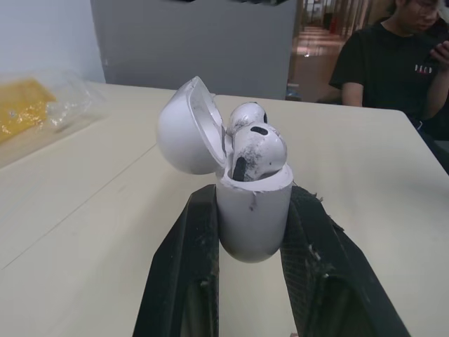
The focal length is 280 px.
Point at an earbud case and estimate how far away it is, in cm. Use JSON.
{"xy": [193, 142], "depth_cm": 6.8}
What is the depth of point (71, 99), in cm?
46.6
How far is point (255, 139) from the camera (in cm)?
7.0
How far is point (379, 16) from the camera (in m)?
1.03
